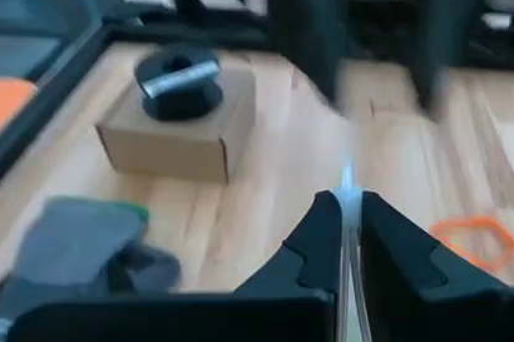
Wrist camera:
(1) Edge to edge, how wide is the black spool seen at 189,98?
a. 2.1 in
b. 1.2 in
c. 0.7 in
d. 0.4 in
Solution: a. 2.1 in
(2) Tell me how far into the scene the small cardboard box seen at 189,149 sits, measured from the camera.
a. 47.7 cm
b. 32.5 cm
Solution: b. 32.5 cm
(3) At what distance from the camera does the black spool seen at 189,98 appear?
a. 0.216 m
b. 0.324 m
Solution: b. 0.324 m
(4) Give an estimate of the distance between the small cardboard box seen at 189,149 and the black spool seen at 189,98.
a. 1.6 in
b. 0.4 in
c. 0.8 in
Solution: a. 1.6 in
